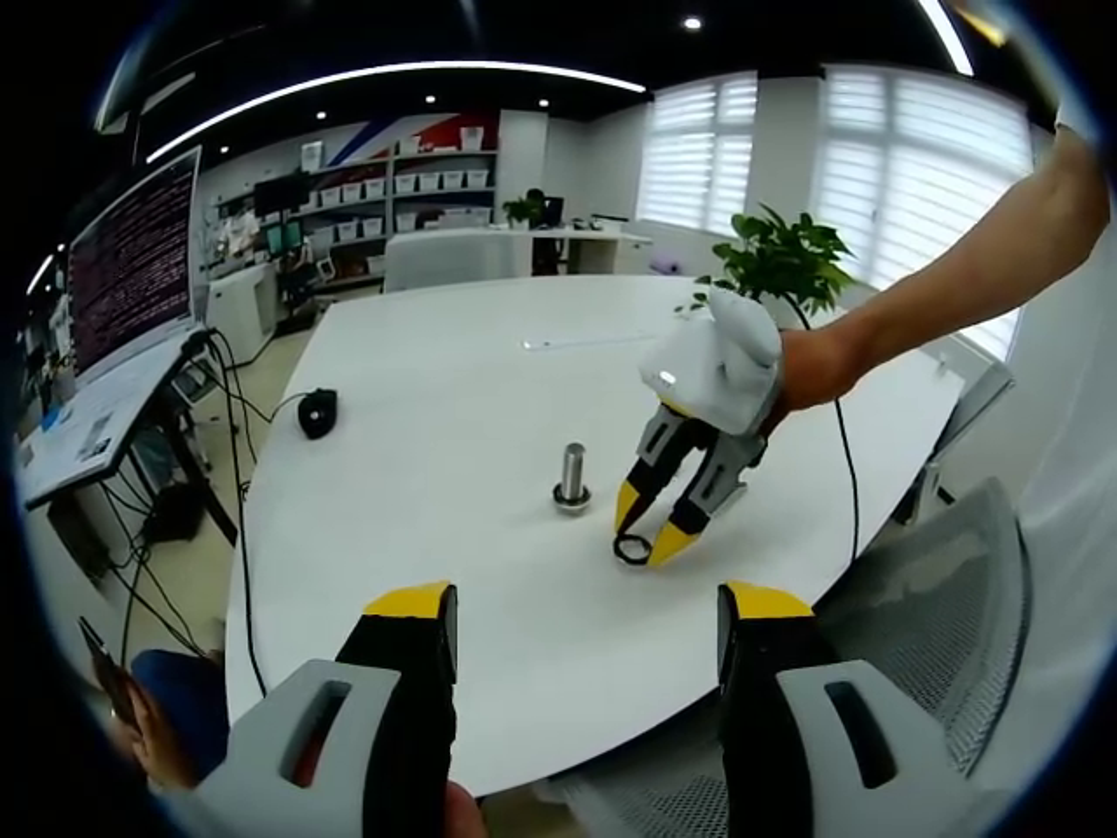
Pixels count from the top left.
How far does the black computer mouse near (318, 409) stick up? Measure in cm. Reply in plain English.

I'd say 3.3 centimeters.

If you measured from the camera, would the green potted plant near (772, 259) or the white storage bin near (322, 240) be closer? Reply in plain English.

The green potted plant.

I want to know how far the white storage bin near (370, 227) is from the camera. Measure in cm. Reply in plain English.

Approximately 340.8 centimeters.

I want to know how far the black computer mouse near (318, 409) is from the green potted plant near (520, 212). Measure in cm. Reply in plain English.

It's about 298.5 centimeters.

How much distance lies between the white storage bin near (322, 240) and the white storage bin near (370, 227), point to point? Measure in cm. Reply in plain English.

Roughly 62.7 centimeters in a straight line.

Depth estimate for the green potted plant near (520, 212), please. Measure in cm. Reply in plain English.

Close to 276.8 centimeters.

